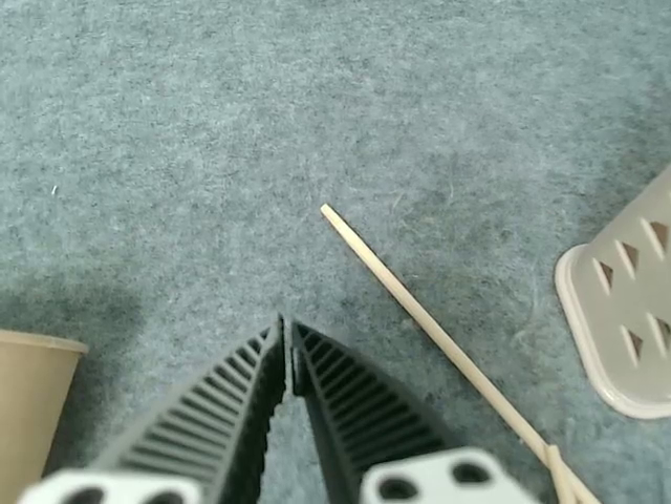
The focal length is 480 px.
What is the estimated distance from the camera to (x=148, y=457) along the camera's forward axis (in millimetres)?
81

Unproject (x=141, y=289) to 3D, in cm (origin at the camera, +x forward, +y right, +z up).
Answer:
(18.9, -7.4, -1.6)

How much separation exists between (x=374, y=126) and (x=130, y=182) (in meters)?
0.11

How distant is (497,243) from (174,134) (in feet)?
0.48

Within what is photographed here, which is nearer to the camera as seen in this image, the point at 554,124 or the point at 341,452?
the point at 341,452

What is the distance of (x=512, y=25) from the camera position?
0.23m

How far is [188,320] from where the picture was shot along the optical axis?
0.19 m

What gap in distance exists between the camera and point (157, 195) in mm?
201

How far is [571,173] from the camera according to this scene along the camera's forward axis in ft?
0.67

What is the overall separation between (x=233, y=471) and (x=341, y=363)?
0.117ft

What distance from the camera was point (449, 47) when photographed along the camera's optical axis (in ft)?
0.74

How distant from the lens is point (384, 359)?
0.595 feet

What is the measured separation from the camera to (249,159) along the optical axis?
20.6 centimetres

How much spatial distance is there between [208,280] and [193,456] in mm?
114

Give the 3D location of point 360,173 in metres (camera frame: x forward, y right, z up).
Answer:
(0.204, 0.014, 0.033)
